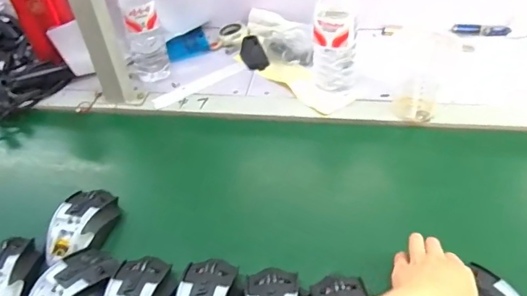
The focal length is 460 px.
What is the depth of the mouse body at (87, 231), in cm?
60.5
